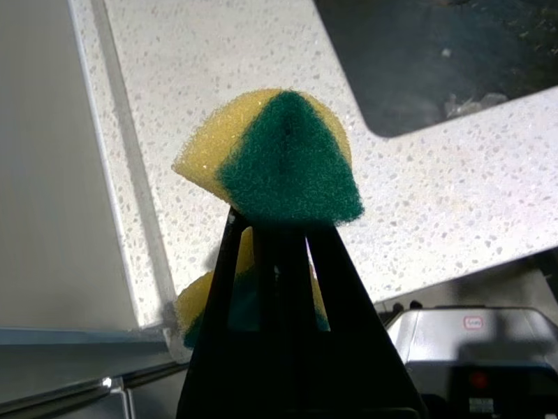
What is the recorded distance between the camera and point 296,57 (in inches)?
12.91

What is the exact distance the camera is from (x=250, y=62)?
1.075ft

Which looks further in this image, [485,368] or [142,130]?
[485,368]

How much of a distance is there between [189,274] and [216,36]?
0.583 feet

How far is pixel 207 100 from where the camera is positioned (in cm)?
32.0

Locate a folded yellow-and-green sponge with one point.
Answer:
(275, 155)

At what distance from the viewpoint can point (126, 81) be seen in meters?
0.327

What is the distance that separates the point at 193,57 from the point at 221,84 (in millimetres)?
32

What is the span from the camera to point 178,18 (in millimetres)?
341

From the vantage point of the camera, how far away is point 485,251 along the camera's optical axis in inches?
11.35

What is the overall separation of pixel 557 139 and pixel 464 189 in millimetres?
68

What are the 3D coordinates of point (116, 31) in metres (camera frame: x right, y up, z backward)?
(-0.126, 0.137, -0.340)

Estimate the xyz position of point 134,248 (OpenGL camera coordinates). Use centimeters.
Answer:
(-9.1, -2.4, -27.6)

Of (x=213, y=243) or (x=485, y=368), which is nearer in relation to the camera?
(x=213, y=243)

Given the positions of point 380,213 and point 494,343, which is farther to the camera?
point 494,343

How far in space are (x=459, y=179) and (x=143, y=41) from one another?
244 mm

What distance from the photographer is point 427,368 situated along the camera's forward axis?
2.817 ft

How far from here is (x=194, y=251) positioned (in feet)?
0.955
